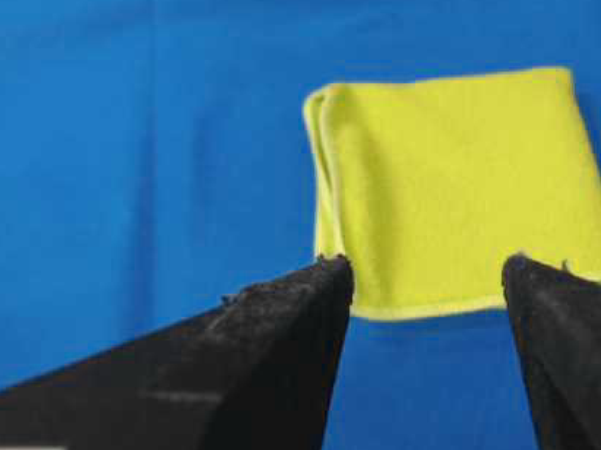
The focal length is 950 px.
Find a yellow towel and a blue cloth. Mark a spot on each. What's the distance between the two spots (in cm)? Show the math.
Yellow towel: at (449, 176), depth ~ 48.0 cm
Blue cloth: at (161, 18), depth ~ 58.8 cm
Offset across the image ~ 20.5 cm
Depth offset = 58.8 - 48.0 = 10.8 cm
Total distance = sqrt(offset across the image**2 + depth offset**2) = sqrt(20.5**2 + 10.8**2) = 23.2 cm
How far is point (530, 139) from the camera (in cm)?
49.5
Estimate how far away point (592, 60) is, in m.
0.553
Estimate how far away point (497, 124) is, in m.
0.504
